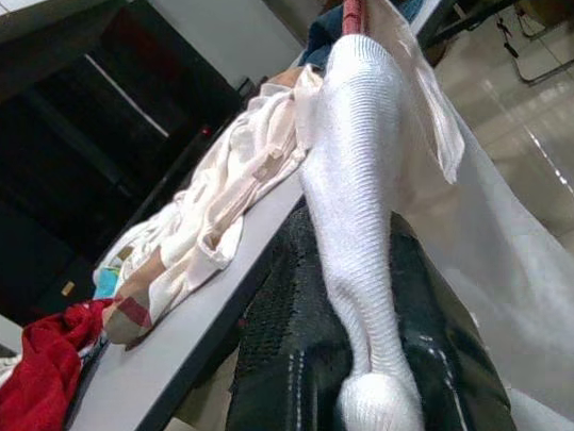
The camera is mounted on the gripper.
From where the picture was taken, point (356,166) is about 64 mm away.
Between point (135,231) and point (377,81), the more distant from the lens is point (135,231).
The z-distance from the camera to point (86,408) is 460 mm.
